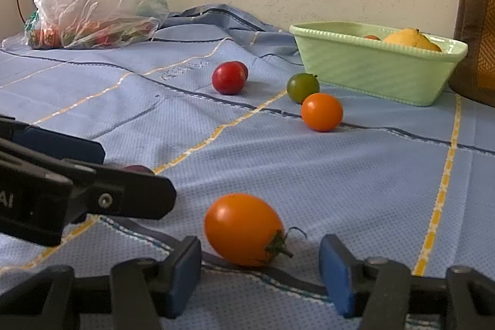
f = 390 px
<question>Using the wrist camera's axes, express the position of the green tomato @ (297, 84) relative to the red tomato @ (229, 77) as left/right, up/down and forward/back distances.
Options: right: 2.3 inches; down: 0.3 inches; back: 0.6 inches | left: 2.3 inches; down: 0.3 inches; back: 0.6 inches</question>
<answer>right: 2.3 inches; down: 0.3 inches; back: 0.6 inches</answer>
<question>Is the red tomato @ (229, 77) over 3 inches across?
Options: No | Yes</question>
<answer>No</answer>
